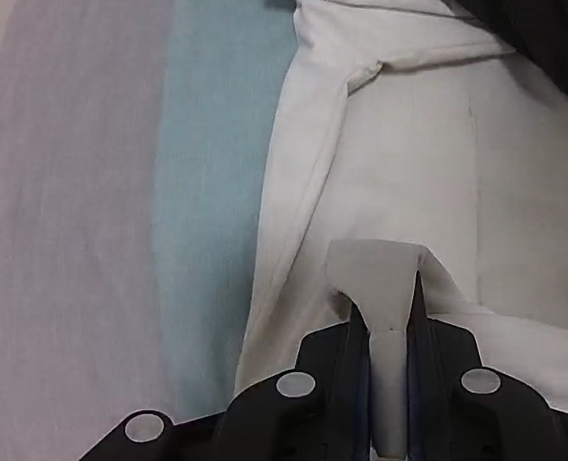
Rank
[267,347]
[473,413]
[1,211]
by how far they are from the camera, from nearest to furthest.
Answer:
[473,413] → [267,347] → [1,211]

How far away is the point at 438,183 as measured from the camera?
250 mm

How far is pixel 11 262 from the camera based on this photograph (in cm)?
26.9

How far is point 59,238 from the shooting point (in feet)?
0.885

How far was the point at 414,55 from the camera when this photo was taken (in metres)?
0.265

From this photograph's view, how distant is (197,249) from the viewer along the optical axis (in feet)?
0.861

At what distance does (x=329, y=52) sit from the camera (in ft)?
0.861

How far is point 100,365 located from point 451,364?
221 millimetres

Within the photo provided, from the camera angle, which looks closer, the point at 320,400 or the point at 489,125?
the point at 320,400

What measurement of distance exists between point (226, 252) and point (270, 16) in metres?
0.156

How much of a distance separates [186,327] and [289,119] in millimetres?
123

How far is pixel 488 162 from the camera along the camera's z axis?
0.827ft

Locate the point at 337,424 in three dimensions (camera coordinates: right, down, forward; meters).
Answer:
(0.008, 0.032, 0.075)

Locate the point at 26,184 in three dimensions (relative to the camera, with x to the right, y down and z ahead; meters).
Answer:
(-0.167, -0.024, 0.280)

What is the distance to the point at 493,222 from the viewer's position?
242 millimetres

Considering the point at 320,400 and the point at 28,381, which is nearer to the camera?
the point at 320,400

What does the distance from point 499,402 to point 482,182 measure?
0.665 ft

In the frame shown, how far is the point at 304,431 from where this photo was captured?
0.244 feet

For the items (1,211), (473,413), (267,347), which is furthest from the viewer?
(1,211)

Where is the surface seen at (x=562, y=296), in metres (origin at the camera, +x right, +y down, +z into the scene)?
(0.147, 0.039, 0.229)

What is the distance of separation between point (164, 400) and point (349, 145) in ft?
0.560

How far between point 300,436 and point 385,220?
0.604ft

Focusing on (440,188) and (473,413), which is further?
(440,188)
